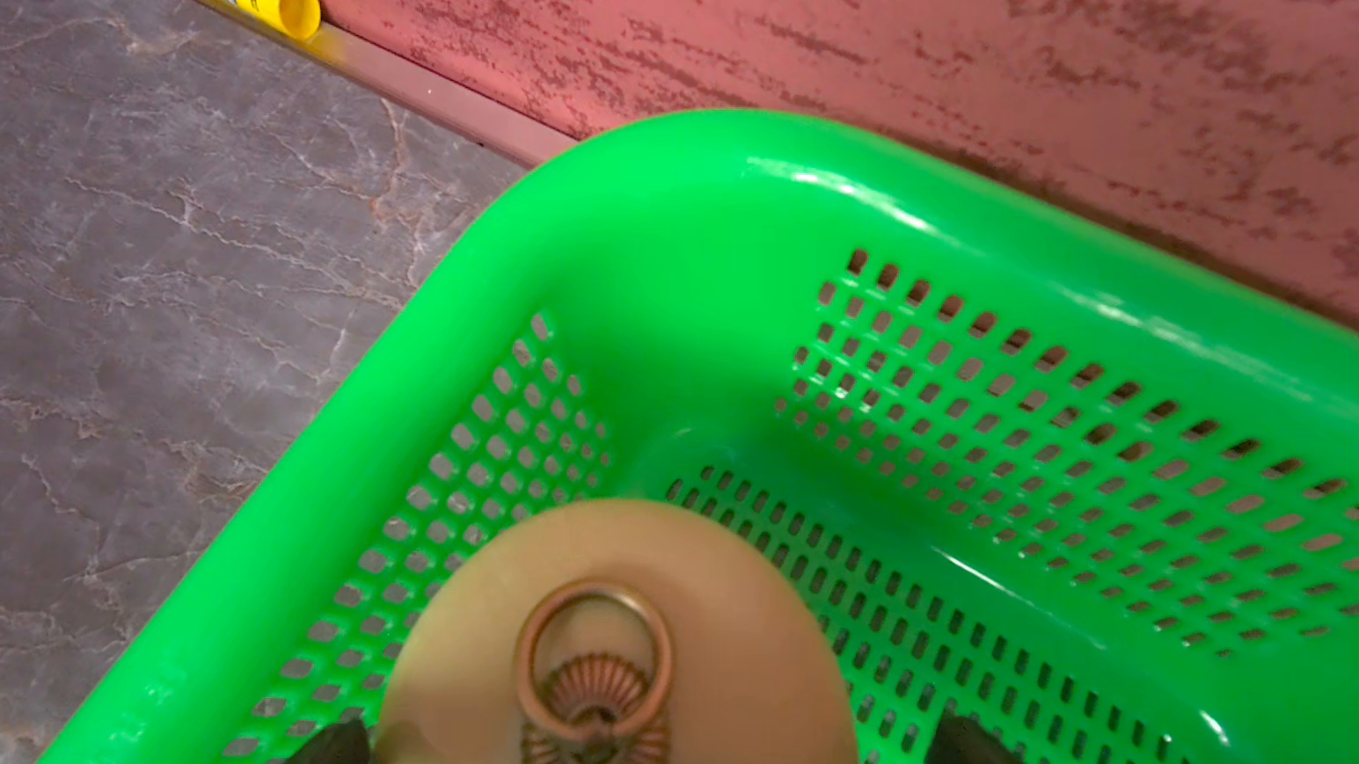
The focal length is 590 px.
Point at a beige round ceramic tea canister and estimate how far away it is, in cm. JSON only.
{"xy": [616, 748], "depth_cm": 8.5}
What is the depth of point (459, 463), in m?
0.140
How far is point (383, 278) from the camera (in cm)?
24.8
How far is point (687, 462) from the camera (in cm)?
20.6
